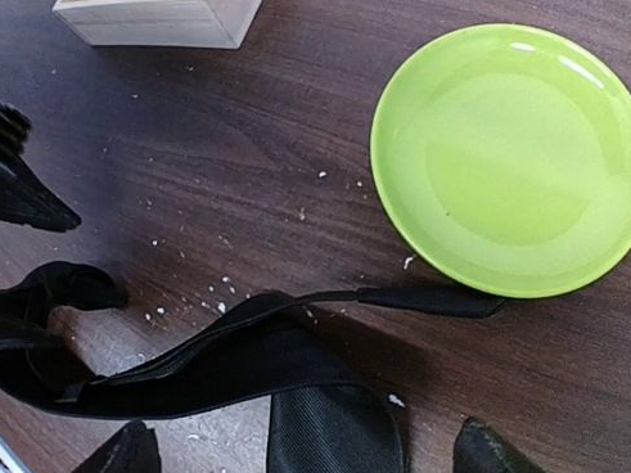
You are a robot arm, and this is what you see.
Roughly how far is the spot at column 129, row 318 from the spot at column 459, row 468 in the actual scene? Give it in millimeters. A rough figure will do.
213 mm.
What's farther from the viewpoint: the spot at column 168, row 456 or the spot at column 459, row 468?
The spot at column 168, row 456.
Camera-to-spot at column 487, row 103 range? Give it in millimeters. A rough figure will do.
219 mm.
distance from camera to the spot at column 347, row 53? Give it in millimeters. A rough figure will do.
253 mm.
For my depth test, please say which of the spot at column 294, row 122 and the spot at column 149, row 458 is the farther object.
The spot at column 294, row 122.
